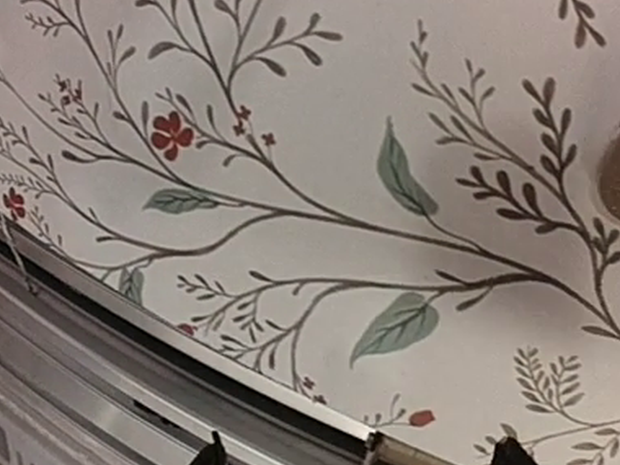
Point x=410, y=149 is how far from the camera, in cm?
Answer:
14.8 cm
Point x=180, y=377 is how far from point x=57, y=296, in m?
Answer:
0.069 m
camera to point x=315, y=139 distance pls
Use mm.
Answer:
157 mm
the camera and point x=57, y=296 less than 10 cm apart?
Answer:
No
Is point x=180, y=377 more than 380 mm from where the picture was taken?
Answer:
No
